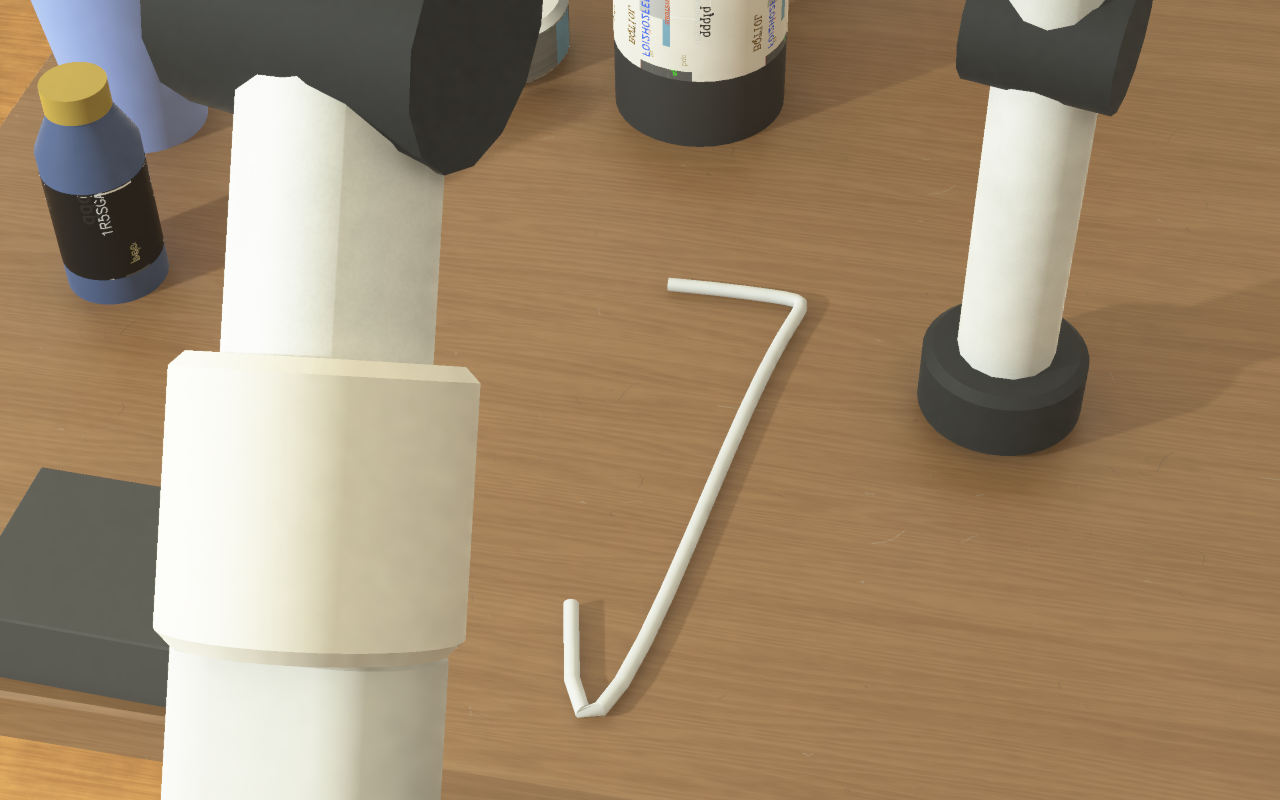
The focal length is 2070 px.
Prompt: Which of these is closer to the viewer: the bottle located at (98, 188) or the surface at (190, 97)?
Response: The surface at (190, 97).

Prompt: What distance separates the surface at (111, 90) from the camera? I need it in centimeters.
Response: 101.7 cm.

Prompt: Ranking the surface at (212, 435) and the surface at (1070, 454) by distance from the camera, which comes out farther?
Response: The surface at (1070, 454).

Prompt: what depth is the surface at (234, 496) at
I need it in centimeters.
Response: 37.8 cm.

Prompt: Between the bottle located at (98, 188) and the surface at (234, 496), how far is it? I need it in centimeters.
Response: 57.9 cm.

